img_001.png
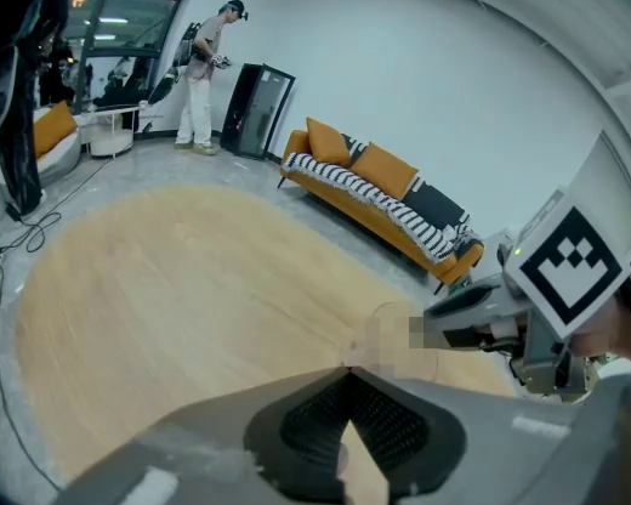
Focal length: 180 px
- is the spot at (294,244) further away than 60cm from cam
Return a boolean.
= False
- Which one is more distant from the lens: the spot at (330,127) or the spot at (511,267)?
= spot at (330,127)
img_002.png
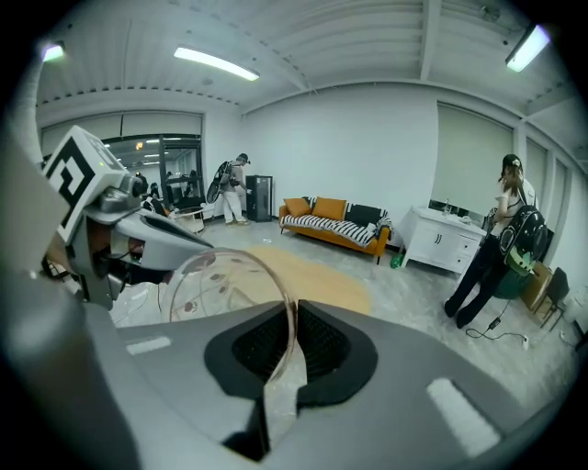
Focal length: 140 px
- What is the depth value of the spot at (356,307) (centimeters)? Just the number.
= 61.3
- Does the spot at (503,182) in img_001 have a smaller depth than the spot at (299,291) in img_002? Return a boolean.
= False
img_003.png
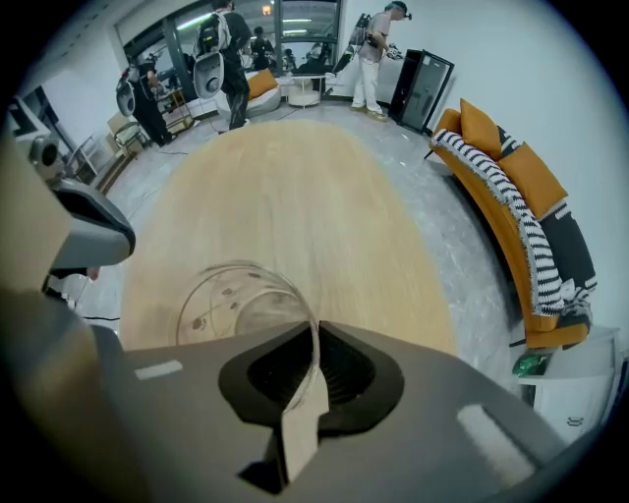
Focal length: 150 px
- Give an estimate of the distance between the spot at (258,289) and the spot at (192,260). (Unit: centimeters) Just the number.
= 11.3
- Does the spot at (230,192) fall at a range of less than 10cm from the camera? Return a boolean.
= False
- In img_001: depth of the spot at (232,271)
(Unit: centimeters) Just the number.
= 24.5
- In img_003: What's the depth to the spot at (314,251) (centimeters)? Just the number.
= 17.4
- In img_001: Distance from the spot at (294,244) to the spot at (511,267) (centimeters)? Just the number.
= 30.8
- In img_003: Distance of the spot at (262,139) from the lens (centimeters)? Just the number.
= 29.3
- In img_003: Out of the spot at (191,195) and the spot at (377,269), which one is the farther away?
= spot at (191,195)
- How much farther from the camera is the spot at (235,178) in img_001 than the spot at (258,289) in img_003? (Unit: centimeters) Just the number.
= 137.1
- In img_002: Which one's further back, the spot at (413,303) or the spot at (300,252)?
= spot at (300,252)
